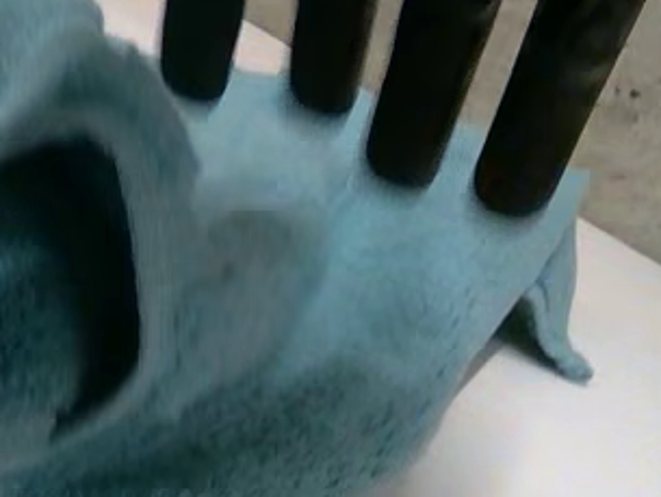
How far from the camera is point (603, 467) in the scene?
344 millimetres

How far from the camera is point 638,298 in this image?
49.0 centimetres

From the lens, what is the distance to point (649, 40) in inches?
21.07

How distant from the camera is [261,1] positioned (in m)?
0.637

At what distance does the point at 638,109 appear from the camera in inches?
21.37

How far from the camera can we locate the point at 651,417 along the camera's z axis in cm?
38.8
